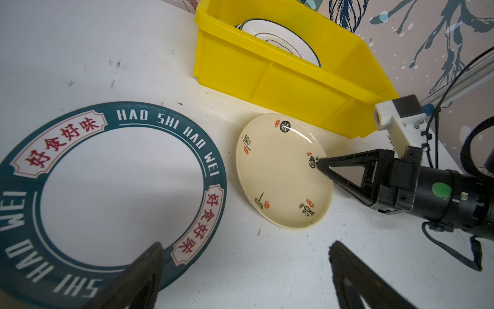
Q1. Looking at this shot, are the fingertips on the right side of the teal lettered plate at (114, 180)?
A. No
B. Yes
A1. B

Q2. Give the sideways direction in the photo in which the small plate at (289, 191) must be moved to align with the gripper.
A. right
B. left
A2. B

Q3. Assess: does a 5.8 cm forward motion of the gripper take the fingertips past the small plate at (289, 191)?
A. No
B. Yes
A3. A

